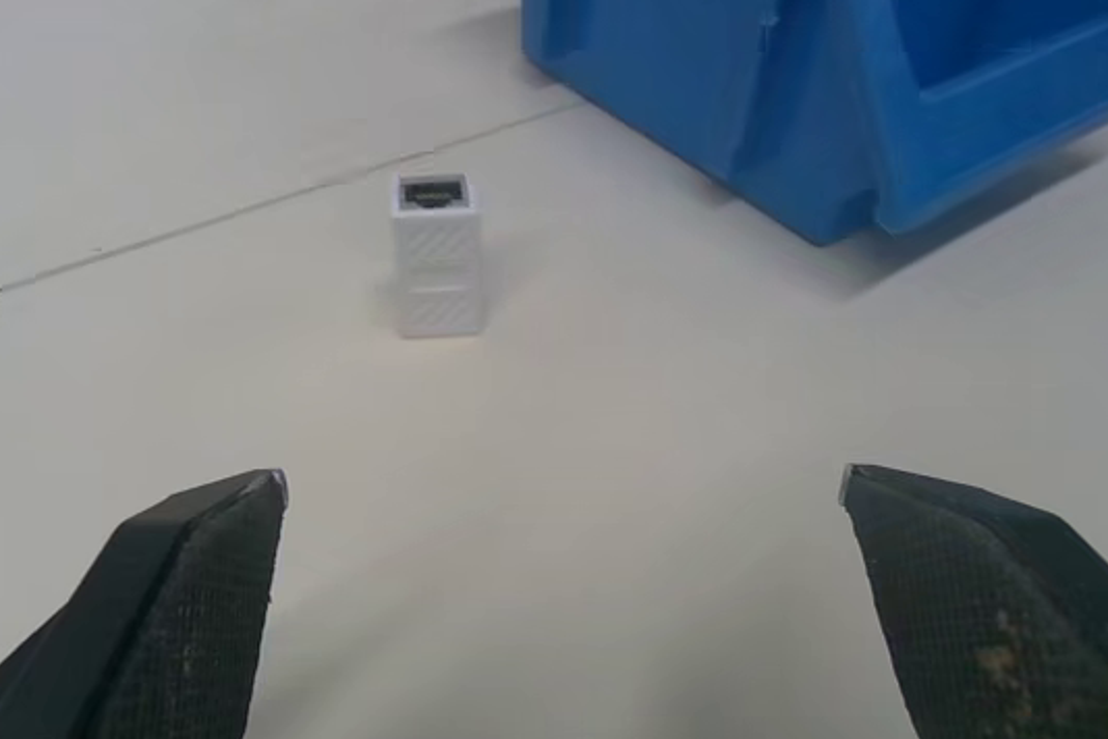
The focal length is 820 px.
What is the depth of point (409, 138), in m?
0.254
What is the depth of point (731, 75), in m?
0.210
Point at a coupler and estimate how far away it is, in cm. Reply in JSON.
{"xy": [436, 252], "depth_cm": 17.5}
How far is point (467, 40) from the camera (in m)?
0.300
